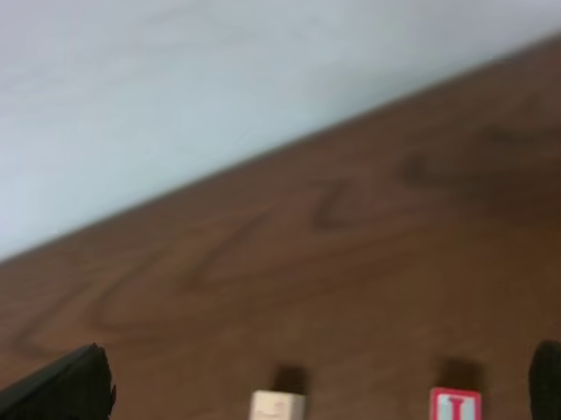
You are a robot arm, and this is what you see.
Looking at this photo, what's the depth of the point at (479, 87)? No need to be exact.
about 40 centimeters
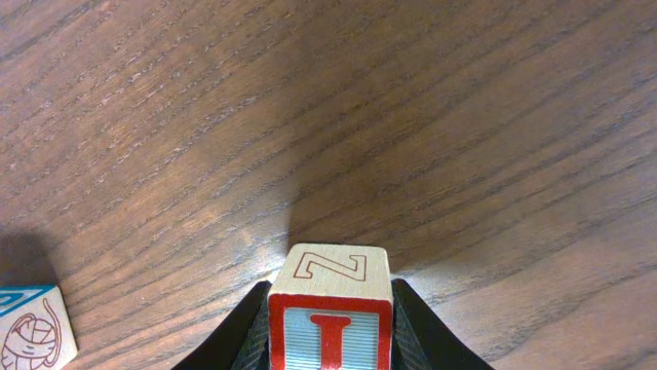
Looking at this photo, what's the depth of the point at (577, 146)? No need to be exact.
about 9 centimeters
